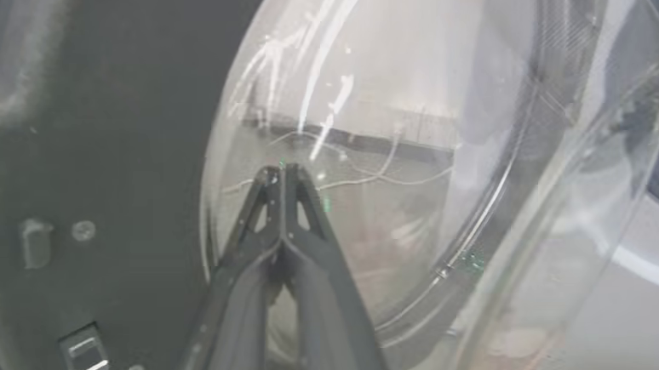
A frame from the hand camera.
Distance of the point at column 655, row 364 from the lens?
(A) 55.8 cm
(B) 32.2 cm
A
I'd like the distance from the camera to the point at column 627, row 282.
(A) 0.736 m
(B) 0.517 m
B
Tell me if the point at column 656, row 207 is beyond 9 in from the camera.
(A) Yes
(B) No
A
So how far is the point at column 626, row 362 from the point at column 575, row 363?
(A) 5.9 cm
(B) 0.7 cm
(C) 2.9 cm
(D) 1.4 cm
A
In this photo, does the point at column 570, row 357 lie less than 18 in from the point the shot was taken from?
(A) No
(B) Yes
A
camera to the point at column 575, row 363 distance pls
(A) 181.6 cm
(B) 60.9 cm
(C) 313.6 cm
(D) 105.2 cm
B
